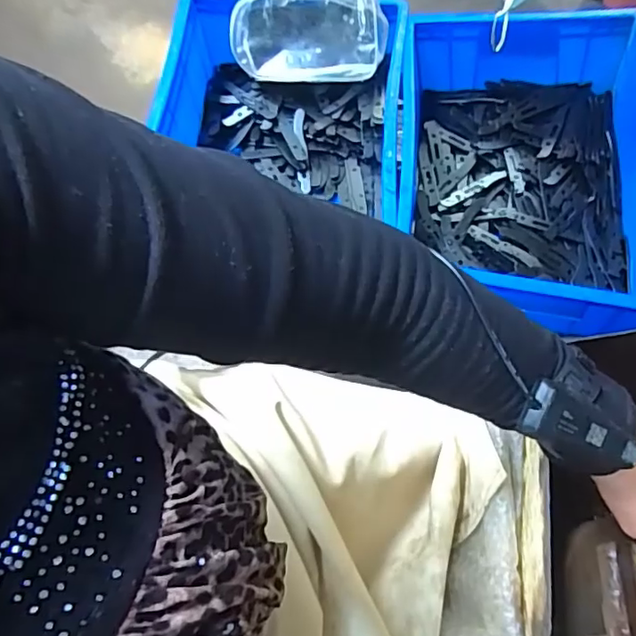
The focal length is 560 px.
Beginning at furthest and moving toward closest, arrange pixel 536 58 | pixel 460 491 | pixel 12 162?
1. pixel 536 58
2. pixel 460 491
3. pixel 12 162

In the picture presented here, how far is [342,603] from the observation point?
46.7cm

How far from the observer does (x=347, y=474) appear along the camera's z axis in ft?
1.672

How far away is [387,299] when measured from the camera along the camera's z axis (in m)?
0.269

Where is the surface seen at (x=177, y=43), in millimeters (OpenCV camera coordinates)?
(-176, -363, 766)

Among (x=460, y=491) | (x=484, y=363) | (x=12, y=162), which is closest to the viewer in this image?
(x=12, y=162)

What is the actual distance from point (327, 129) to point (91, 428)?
646mm

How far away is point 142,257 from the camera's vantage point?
20.4cm

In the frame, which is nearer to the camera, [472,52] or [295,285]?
[295,285]

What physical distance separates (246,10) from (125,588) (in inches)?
28.60

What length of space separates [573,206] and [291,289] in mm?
576

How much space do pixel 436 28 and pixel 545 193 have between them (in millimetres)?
260

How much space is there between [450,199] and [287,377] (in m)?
0.326

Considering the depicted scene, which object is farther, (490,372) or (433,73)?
(433,73)

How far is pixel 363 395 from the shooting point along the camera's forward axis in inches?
22.64

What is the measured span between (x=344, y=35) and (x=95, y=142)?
625mm

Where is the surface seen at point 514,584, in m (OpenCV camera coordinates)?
(0.173, 0.230, 0.464)

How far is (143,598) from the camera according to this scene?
20.8 centimetres

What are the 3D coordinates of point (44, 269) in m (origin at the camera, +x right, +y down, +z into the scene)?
(-0.081, -0.015, 0.183)

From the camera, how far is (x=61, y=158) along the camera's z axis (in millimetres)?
188

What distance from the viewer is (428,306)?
0.919 ft

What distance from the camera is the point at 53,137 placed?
18.9 centimetres

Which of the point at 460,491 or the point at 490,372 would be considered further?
the point at 460,491
